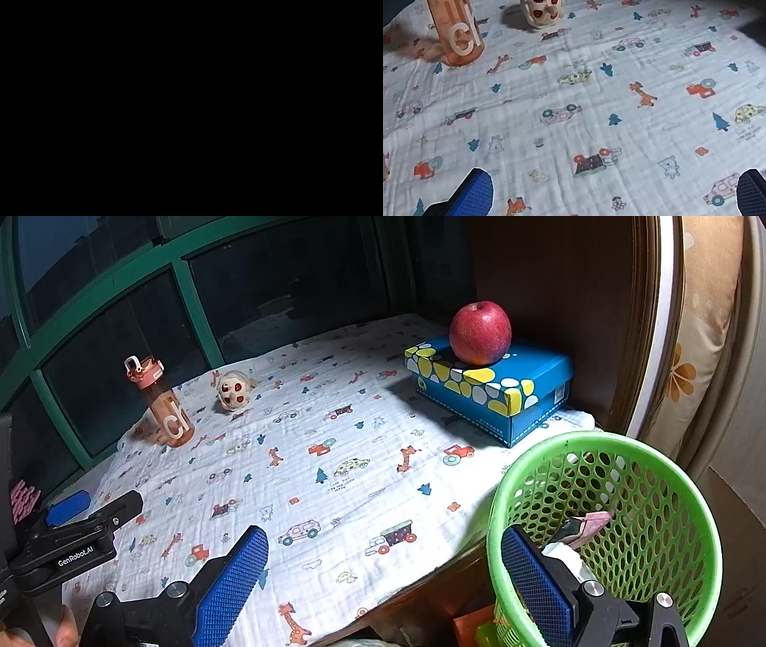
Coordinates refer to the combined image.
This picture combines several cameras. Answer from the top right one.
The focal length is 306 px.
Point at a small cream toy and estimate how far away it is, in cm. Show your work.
Position in the image: (541, 6)
Endpoints: (519, 4), (563, 4)
Size in the image = 563 - 519 = 44 px
Real size ~ 7.8 cm
Distance from the camera = focal length * real size / size in the image = 306 * 7.8 / 44 = 54.2 cm
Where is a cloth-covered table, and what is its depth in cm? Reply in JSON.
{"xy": [613, 88], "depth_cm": 41.5}
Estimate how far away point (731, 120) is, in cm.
35.5
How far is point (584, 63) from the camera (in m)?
0.460
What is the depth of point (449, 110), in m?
0.396
